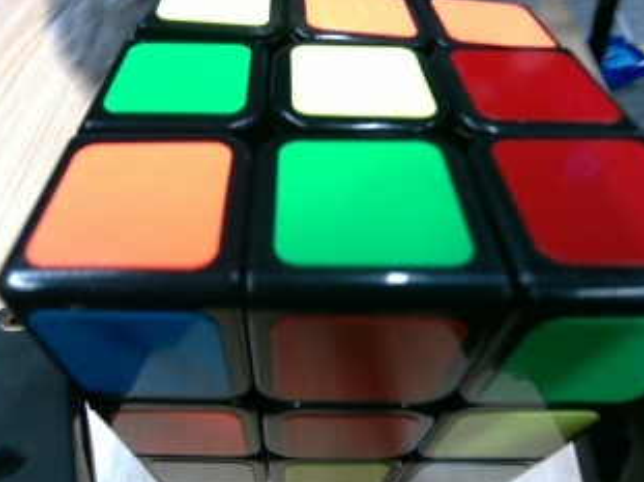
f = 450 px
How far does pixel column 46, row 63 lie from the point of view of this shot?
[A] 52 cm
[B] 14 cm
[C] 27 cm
C
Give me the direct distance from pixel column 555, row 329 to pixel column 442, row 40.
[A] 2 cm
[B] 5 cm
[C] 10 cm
B
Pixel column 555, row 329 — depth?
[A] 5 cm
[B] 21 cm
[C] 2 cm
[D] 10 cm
A
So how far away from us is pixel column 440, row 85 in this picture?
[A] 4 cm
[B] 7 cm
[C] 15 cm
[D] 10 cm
B
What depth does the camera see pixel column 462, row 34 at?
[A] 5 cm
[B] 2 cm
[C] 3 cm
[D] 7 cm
D
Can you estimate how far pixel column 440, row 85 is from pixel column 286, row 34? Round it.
3 cm
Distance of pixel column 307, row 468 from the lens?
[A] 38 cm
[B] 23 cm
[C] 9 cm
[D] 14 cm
C
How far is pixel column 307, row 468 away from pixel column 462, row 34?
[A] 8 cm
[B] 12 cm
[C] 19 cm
A
